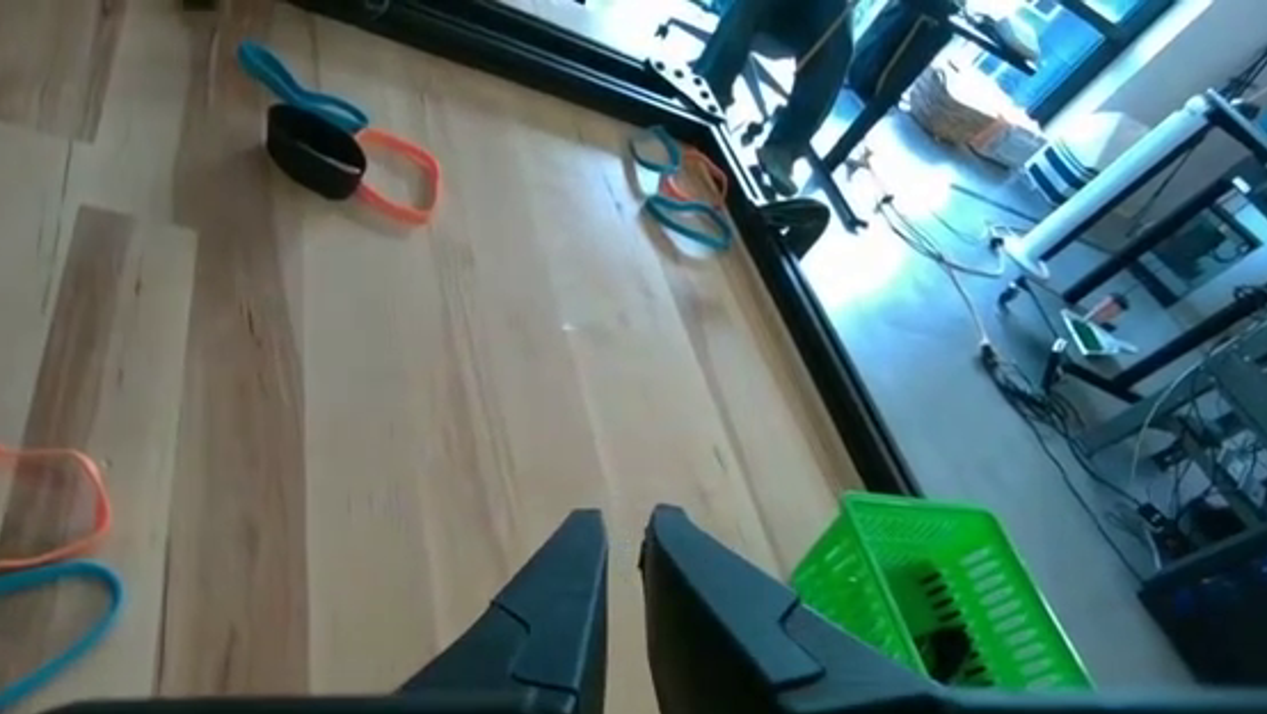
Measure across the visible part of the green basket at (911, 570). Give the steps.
Physical span ≈ 13.1 cm
Edges: (833, 524), (1080, 664)
Apparent span = √((1080 − 833)² + (664 − 524)²) = 284 px
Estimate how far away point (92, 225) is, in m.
0.29
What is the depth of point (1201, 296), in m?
3.52
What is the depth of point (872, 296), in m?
2.66
